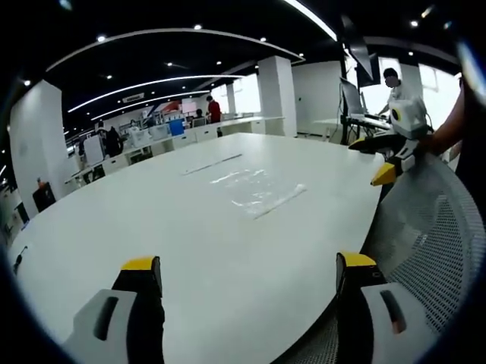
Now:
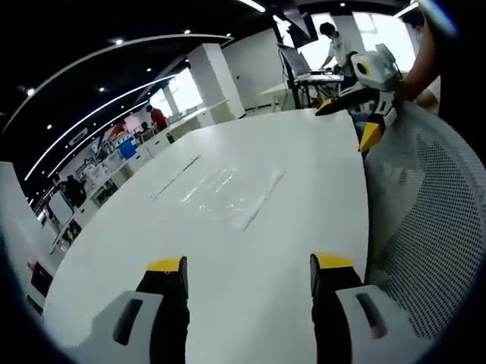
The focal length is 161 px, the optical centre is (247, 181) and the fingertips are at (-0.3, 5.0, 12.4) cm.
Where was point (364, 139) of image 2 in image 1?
[378, 175]
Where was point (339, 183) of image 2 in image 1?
[349, 212]
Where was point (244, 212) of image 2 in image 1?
[262, 205]
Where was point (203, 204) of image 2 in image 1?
[229, 190]
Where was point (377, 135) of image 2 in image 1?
[392, 175]
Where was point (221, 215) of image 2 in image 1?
[241, 202]
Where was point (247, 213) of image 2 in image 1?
[264, 207]
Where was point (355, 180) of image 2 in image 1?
[363, 214]
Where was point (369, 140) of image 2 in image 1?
[382, 177]
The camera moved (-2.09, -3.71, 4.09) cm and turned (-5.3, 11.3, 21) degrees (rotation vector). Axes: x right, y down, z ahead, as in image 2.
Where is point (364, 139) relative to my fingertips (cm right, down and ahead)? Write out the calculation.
Same point in image 1: (378, 175)
Lens distortion: too large to triangulate
Depth ~ 17.4 cm
Right of the camera ~ 16.4 cm
Down from the camera ~ -5.8 cm
From the fingertips = (right, down, depth) - fingertips = (16.4, -5.8, 17.4) - (-0.3, 5.0, 12.4) = (16.7, -10.8, 5.0) cm
Between the fingers? no
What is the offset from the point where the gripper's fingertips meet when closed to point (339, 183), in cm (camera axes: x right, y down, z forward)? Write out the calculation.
Same point in image 1: (349, 212)
Lens distortion: too large to triangulate
Depth ~ 27.1 cm
Right of the camera ~ 17.7 cm
Down from the camera ~ 0.4 cm
From the fingertips = (right, down, depth) - fingertips = (17.7, 0.4, 27.1) - (-0.3, 5.0, 12.4) = (18.0, -4.6, 14.7) cm
Between the fingers? no
